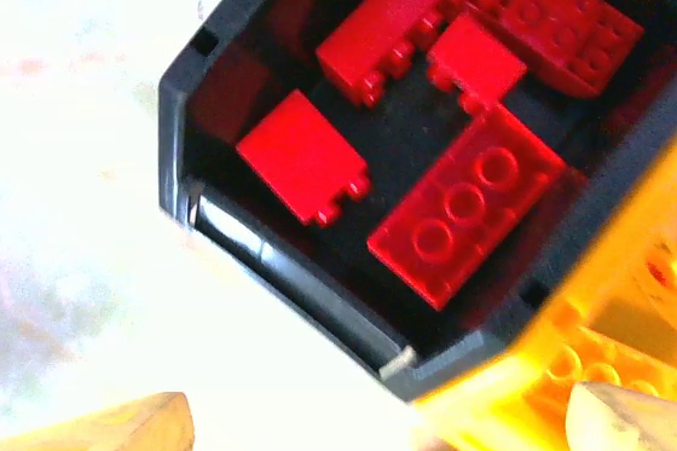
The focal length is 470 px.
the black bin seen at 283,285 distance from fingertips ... 87 millimetres
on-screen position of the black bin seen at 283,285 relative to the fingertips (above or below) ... above
